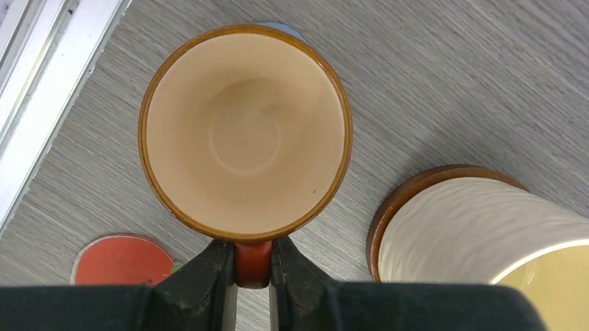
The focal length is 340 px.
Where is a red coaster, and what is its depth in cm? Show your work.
Position in the image: (122, 260)
Edges: (77, 259), (173, 260)
Apparent size = √((173 - 77)² + (260 - 259)²) = 96 px
Physical size ≈ 6.8 cm
Depth = focal length · physical size / apparent size = 340 · 6.8 / 96 = 24.1 cm
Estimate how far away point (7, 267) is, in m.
0.24
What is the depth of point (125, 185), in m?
0.22
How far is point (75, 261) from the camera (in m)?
0.24
